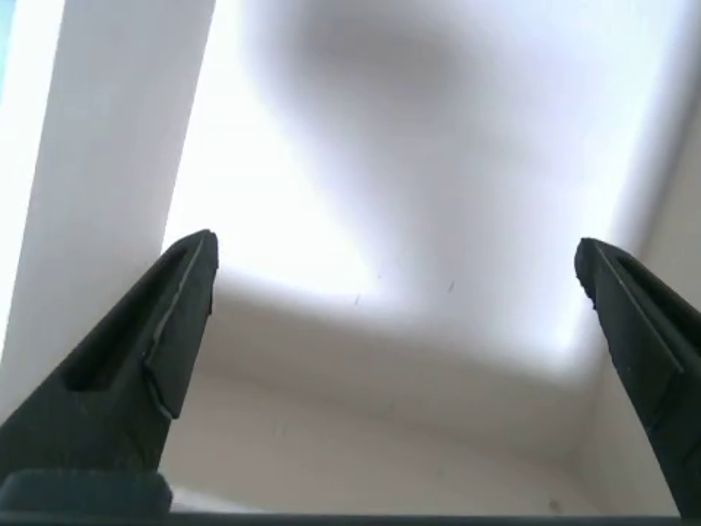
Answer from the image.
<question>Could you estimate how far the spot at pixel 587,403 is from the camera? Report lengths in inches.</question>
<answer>Approximately 12.9 inches.</answer>
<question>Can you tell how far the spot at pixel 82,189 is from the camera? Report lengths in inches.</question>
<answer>It's roughly 9.2 inches from the lens.</answer>
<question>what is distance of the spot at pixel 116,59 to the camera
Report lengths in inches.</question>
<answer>Roughly 9.1 inches.</answer>
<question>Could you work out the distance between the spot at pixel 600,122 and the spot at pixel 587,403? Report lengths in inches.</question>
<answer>My estimate is 7.7 inches.</answer>
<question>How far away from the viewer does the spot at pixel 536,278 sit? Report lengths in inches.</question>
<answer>The depth is 13.0 inches.</answer>
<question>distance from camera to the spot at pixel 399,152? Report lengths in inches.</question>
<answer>It's about 12.7 inches away.</answer>
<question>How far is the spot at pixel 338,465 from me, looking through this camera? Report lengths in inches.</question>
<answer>I'd estimate 10.8 inches.</answer>
